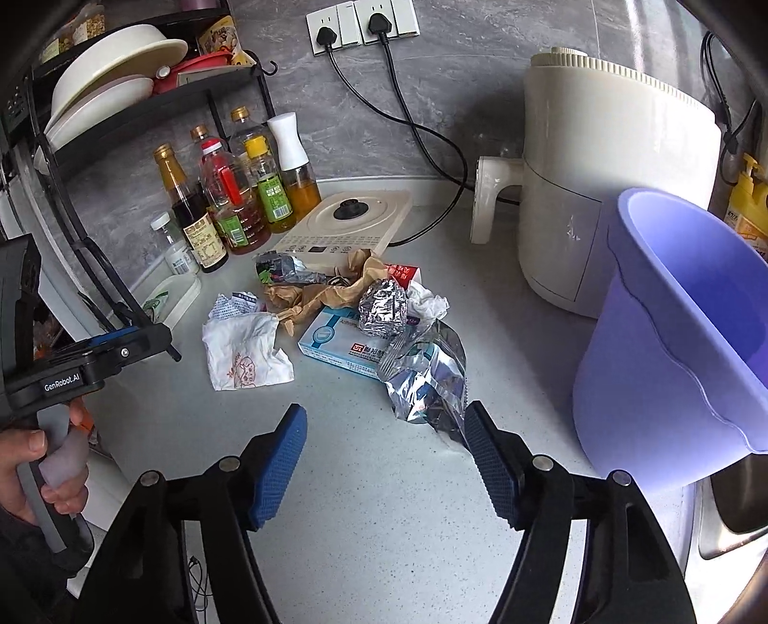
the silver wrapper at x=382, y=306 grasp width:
0.040 m
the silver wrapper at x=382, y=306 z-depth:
0.241 m
